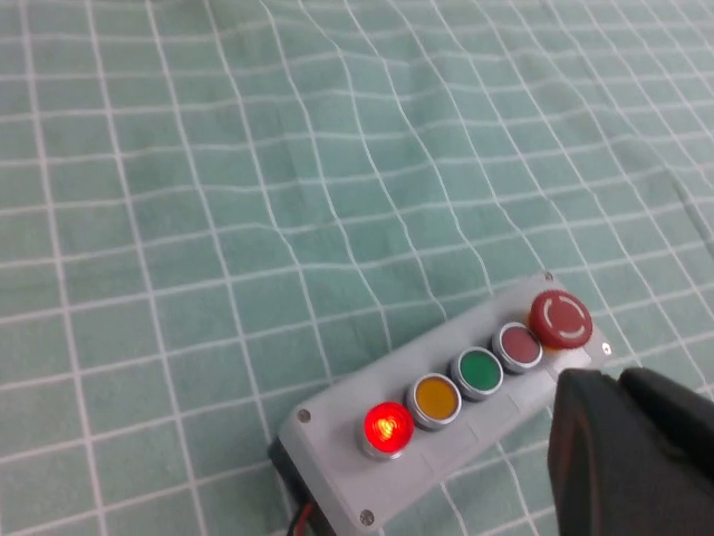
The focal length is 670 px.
(1) Find the distance between the surface at (572, 165) and the camera. Use centimeters. Tell me briefly.
Solution: The depth at the surface at (572, 165) is 58.1cm.
(2) What is the distance between the camera and the box at (474, 433), in centimeters? Tell me briefly.
Solution: The box at (474, 433) lies at roughly 35.7cm from the camera.
(3) How far does the camera sit from the surface at (530, 359), in centimeters? Use a full sentence.
Solution: Looking through the camera, the surface at (530, 359) is about 37.8cm away.
(4) How far off is the surface at (155, 350) from whoever took this picture, in centimeters? Use a full sentence.
Solution: The surface at (155, 350) has a depth from the camera of 40.0cm.
(5) Compute the depth of the surface at (140, 29) in camera coordinates. Use centimeters. Use a full sentence.
Solution: The camera's distance to the surface at (140, 29) comes out to 52.8cm.
(6) Depth ordering question: the surface at (618, 140) in front of the surface at (428, 515) relative to the camera?
Solution: nope
